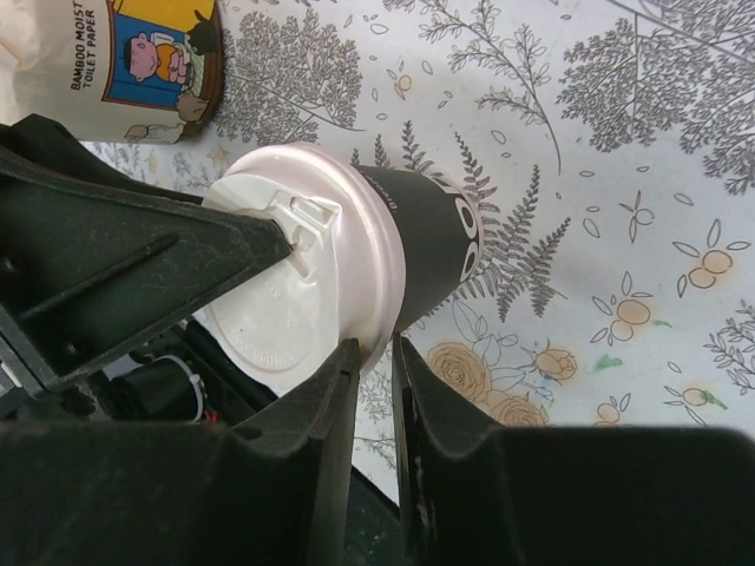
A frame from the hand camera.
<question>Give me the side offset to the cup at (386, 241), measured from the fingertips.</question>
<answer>right 0.004 metres</answer>
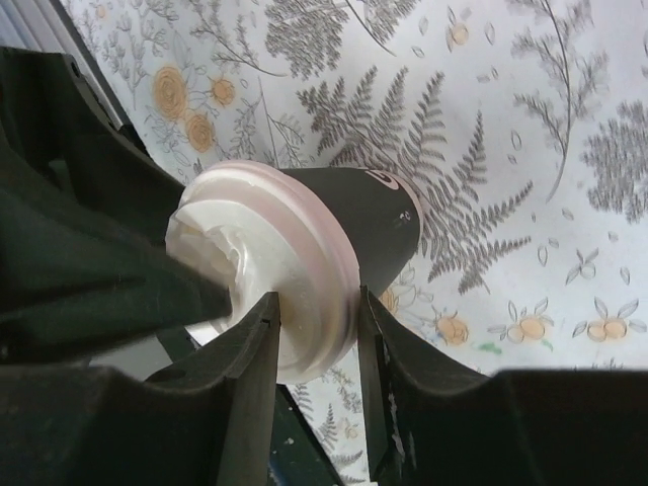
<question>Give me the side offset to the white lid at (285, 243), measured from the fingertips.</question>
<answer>left 0.011 metres</answer>
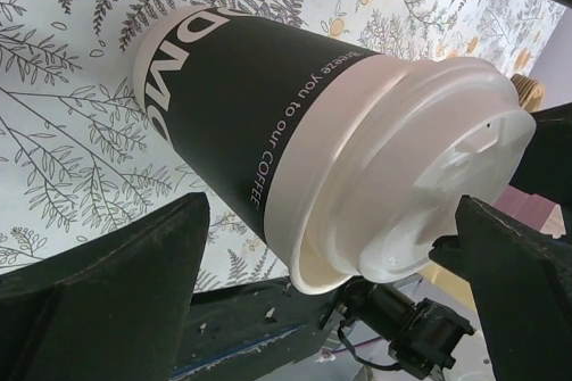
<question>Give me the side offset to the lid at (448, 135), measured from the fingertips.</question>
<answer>right 0.032 metres</answer>
